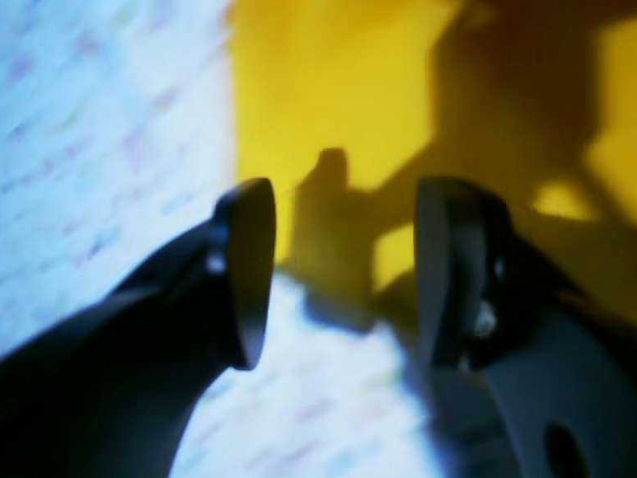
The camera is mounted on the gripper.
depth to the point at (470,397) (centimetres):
15
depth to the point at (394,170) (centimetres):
15
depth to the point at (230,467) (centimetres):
22
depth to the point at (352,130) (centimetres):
15
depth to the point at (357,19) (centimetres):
14
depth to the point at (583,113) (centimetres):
11
